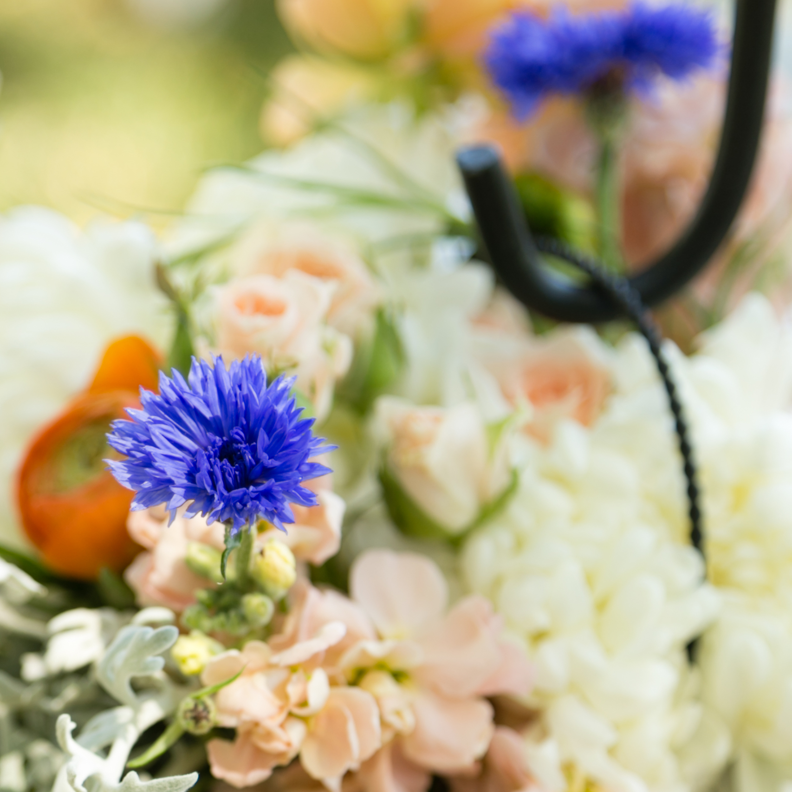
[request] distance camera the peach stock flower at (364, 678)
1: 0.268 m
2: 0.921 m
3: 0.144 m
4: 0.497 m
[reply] 4
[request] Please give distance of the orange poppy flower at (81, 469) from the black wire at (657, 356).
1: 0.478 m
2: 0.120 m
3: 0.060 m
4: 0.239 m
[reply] 2
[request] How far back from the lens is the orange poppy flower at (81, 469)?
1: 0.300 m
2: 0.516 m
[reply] 2
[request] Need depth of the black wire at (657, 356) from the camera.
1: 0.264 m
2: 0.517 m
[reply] 2
